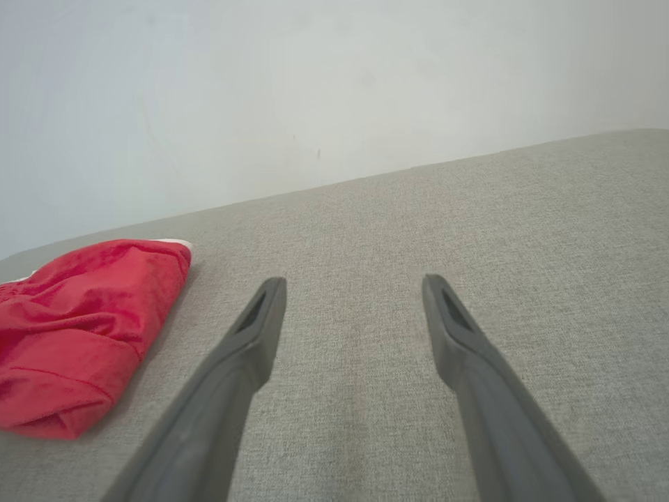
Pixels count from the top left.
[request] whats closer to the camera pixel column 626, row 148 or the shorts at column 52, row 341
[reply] the shorts at column 52, row 341
